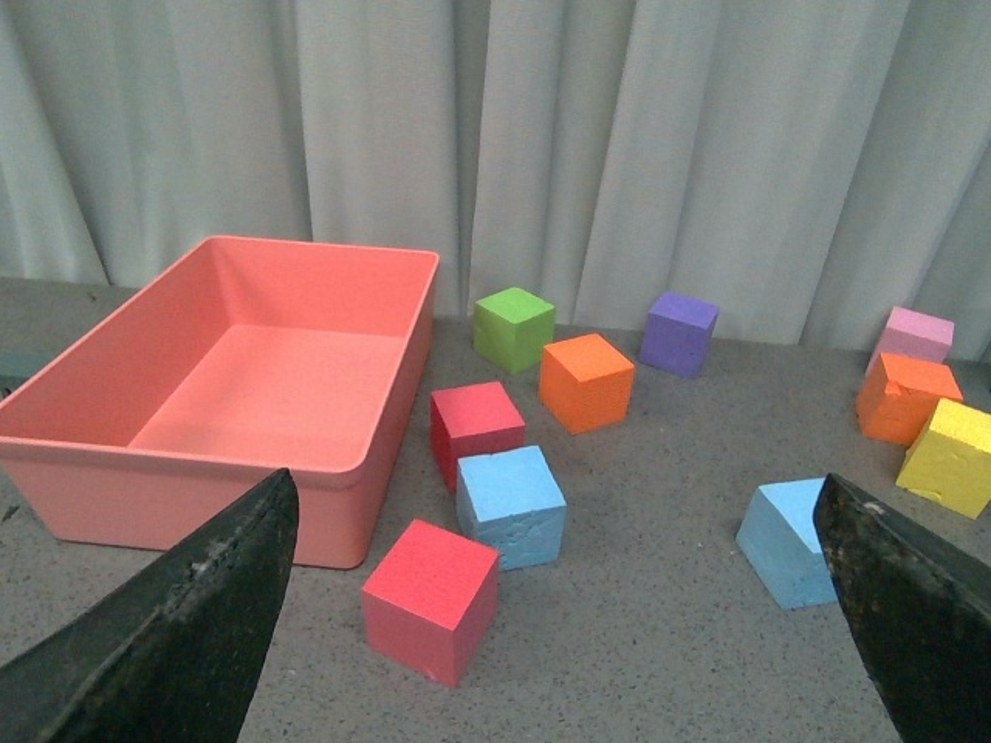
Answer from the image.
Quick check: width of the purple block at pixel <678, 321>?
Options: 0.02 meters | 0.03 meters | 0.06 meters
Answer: 0.06 meters
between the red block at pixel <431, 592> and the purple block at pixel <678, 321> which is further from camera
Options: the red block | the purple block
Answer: the purple block
